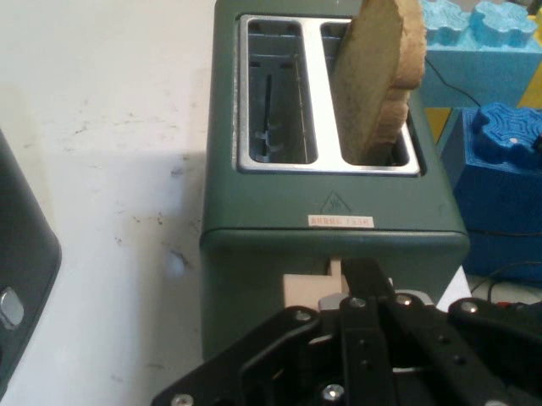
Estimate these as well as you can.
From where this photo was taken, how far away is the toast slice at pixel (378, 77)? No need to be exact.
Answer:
Approx. 28 centimeters
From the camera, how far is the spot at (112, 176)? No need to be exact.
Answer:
Approx. 45 centimeters
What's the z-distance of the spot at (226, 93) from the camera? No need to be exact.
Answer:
Approx. 29 centimeters
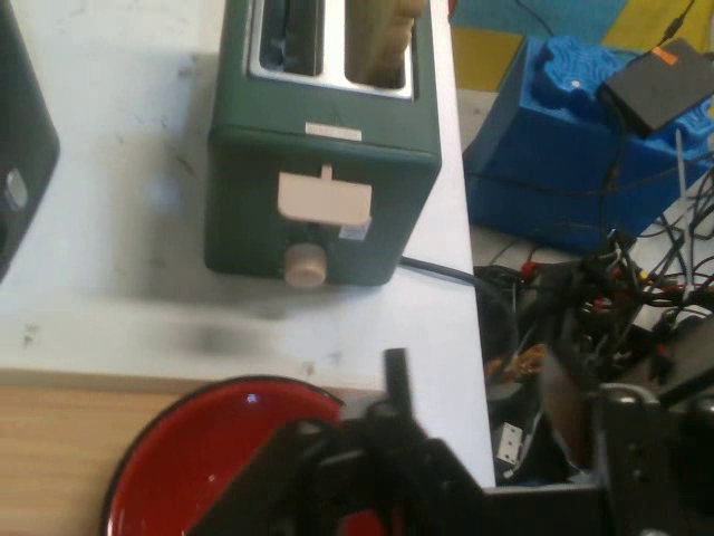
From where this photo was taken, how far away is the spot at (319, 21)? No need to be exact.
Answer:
Approx. 41 centimeters
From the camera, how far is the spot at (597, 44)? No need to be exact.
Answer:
Approx. 130 centimeters
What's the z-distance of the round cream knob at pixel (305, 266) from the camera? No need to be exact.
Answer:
Approx. 43 centimeters
